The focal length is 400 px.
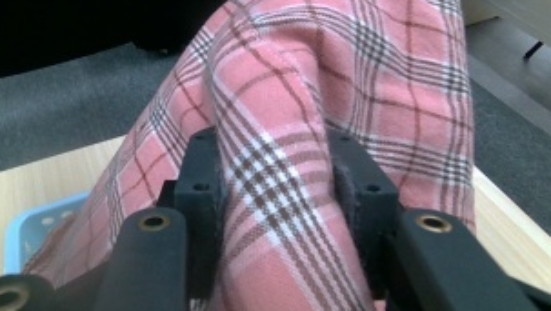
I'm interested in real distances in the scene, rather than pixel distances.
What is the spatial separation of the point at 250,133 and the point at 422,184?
60 mm

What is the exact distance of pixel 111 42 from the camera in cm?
134.3

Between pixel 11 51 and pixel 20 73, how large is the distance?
0.340 ft

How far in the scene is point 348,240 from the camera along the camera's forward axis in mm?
78

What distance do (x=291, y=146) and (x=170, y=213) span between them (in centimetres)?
2.9

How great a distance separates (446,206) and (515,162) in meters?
1.473

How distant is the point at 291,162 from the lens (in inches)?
3.23

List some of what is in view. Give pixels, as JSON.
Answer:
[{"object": "soft woven check", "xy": [359, 55]}]

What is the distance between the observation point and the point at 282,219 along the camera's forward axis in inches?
3.03

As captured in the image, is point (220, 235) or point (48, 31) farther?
point (48, 31)

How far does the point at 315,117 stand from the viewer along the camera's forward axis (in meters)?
0.089

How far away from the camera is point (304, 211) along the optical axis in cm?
7.8

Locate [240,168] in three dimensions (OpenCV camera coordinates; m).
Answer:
(-0.007, 0.003, 0.083)

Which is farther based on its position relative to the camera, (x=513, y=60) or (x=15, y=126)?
(x=513, y=60)

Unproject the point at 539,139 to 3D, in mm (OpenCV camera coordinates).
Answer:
(918, -60, 1480)

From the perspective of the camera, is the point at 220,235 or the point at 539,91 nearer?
the point at 220,235

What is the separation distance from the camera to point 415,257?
6.7cm

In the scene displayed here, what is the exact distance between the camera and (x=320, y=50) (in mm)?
103
